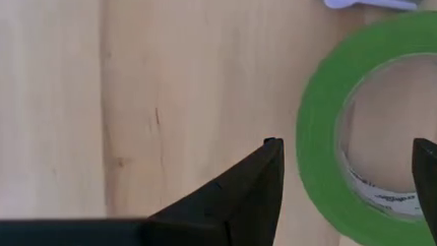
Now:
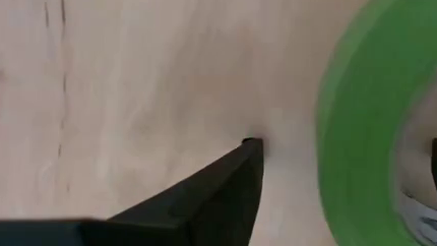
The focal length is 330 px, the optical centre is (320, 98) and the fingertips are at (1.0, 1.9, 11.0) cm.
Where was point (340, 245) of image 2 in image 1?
[325, 216]
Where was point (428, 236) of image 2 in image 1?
[379, 203]
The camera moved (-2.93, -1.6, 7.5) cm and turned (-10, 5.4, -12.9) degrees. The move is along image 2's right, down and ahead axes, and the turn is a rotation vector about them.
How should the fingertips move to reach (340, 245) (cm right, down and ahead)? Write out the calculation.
In image 1: (325, 216)
Lens distortion: small
Corrected for the turn = (325, 216) rotated by (10, -5.4, 12.9) degrees = (275, 150)
Disparity in y = 150 − 245 = -95 px
Pixels from centre = 150 − 98 = 52 px
Depth = (focal length × move down − pixels from centre × move ahead) / disparity = (330 × (-1.6) − 52 × 7.5) / (-95) = (-528 − 390) / (-95) = -918 / (-95) = 9.7 cm
Right of the camera = (x − centre x) × depth / focal length = (340 − 320) × 9.7 / 330 = 0.6 cm
Down from the camera = (y − centre y) × depth / focal length = (245 − 98) × 9.7 / 330 = 4.3 cm
Offset = (right, down, depth) − fingertips = (0.6, 4.3, 9.7) − (1.0, 1.9, 11.0) = (-0.4, 2.4, -1.3) cm
Between the fingers? no
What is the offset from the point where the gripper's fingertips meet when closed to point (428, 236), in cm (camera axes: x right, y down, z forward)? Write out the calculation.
In image 1: (379, 203)
Lens distortion: small
Corrected for the turn = (379, 203) rotated by (10, -5.4, 12.9) degrees = (328, 149)
Disparity in x = 328 − 428 = -100 px
Pixels from centre = 328 − 320 = 8 px
Depth = (focal length × move right − pixels from centre × move ahead) / disparity = (330 × (-2.93) − 8 × 7.5) / (-100) = (-966.9 − 60) / (-100) = -1026.9 / (-100) = 10.3 cm
Right of the camera = (x − centre x) × depth / focal length = (428 − 320) × 10.3 / 330 = 3.4 cm
Down from the camera = (y − centre y) × depth / focal length = (236 − 98) × 10.3 / 330 = 4.3 cm
Offset = (right, down, depth) − fingertips = (3.4, 4.3, 10.3) − (1.0, 1.9, 11.0) = (2.4, 2.4, -0.7) cm
Between the fingers? no
